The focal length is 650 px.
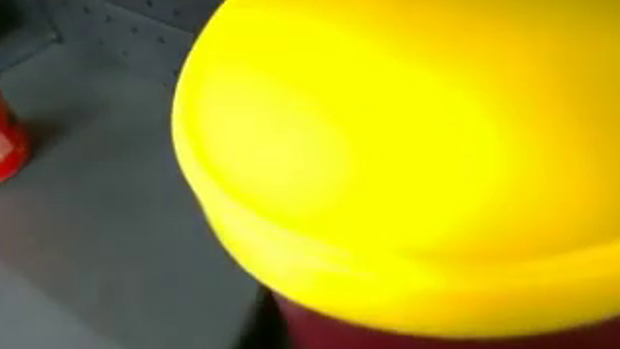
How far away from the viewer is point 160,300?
308 millimetres

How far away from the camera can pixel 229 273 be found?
12.39 inches

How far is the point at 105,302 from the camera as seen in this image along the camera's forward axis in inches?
12.34

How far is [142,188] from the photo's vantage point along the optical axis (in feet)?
1.21

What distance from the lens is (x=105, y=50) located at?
47.1 cm

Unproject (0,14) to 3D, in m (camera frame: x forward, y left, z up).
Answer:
(0.499, 0.212, 0.110)

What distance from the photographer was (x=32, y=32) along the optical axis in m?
0.51

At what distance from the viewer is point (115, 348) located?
29.3cm

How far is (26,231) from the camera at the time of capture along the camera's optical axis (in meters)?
0.36

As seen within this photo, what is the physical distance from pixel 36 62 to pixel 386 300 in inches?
18.97

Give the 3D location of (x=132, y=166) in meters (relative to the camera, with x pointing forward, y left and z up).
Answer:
(0.383, 0.097, 0.003)

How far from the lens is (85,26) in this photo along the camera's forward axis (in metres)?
0.47

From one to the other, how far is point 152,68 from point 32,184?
0.11m

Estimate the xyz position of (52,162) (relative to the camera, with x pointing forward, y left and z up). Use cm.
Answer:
(39.6, 14.4, 0.6)
